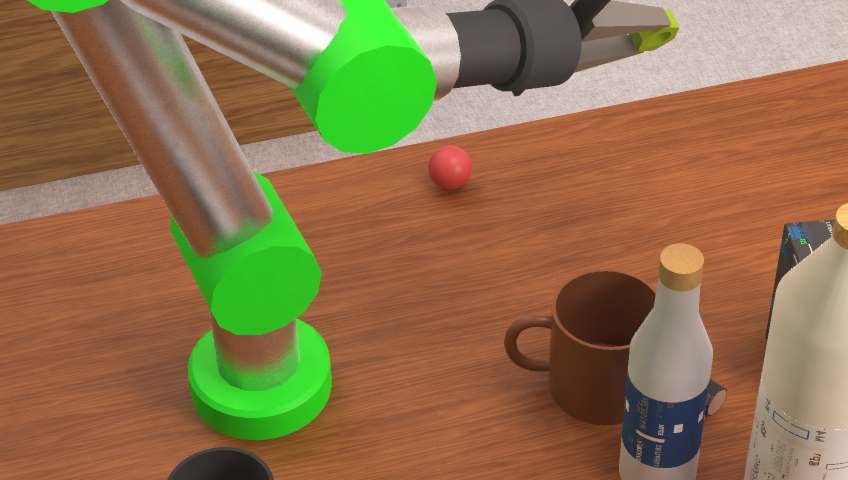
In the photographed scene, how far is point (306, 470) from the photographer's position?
1.361 metres

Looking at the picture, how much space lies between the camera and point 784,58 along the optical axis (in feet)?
10.084

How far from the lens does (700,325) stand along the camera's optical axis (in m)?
1.232

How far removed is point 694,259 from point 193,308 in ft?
1.600

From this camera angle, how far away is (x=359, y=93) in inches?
44.66

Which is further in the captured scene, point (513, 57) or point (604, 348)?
point (604, 348)

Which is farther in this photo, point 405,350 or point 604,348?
point 405,350

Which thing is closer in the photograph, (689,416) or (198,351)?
(689,416)

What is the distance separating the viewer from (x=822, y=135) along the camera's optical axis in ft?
5.377

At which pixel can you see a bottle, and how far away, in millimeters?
(668,376), 1236 millimeters

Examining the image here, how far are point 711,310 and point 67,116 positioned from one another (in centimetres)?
156.8

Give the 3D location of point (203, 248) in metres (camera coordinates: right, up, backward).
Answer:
(-0.160, -0.006, -1.263)

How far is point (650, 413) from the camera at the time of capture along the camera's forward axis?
1.268m

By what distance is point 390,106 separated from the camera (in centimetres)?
115.3

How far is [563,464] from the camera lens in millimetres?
1360

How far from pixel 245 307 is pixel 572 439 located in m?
0.288

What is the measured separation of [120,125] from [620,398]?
0.456 m

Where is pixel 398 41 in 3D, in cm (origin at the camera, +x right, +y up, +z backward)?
(-1.7, 12.9, -112.8)
